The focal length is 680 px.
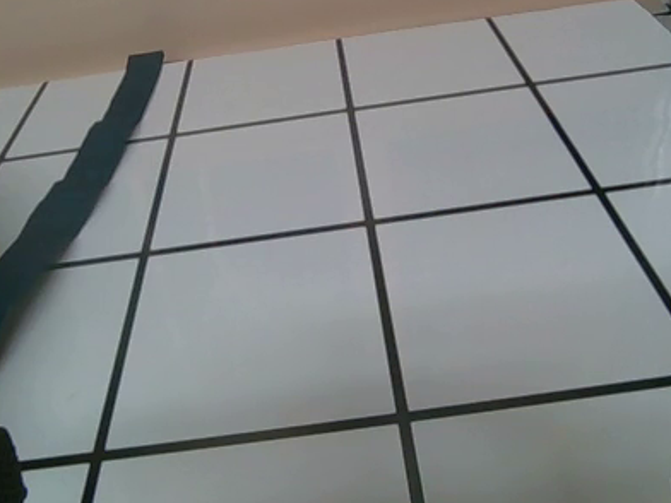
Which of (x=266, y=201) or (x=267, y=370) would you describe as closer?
(x=267, y=370)

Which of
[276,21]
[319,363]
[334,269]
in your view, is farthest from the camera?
[276,21]

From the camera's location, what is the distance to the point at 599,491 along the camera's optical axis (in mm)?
193

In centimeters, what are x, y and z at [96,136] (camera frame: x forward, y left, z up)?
(37.8, 13.5, 6.6)

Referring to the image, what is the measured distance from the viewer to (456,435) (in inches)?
8.35

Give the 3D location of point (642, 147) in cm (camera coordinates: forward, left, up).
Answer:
(31.2, -14.3, 4.8)

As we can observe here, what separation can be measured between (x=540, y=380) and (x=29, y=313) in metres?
0.201

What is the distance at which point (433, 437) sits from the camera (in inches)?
8.37

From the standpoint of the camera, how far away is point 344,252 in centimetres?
28.3

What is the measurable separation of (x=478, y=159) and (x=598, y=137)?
0.195 ft

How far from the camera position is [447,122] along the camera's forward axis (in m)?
0.350

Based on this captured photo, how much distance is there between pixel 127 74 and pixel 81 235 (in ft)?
0.538

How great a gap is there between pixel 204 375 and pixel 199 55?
0.958 ft

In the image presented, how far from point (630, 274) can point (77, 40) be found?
38.6 centimetres

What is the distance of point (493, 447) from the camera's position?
0.208 meters

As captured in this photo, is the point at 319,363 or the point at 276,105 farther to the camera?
the point at 276,105

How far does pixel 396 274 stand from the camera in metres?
0.269

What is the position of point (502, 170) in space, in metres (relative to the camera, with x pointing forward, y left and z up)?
(0.313, -0.077, 0.038)

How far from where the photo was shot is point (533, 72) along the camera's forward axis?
378mm

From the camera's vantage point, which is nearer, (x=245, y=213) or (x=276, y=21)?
(x=245, y=213)

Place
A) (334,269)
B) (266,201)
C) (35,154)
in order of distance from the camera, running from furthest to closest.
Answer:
(35,154)
(266,201)
(334,269)

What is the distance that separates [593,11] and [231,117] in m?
0.245

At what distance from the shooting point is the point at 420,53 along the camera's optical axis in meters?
0.414
